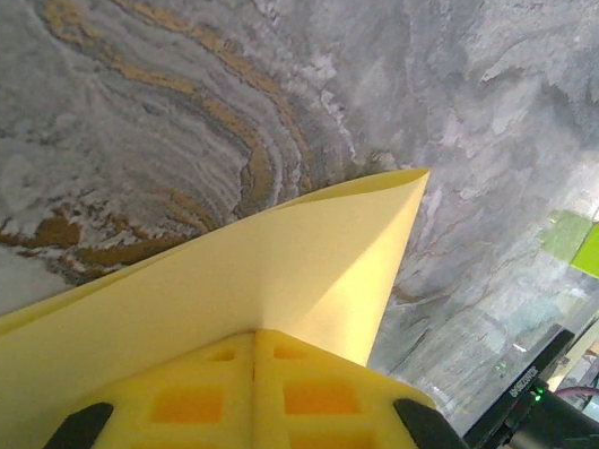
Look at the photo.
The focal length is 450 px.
required TCP move to reach the paper @ x=306, y=267 = Right: 0.011 m, up: 0.019 m, forward: 0.004 m
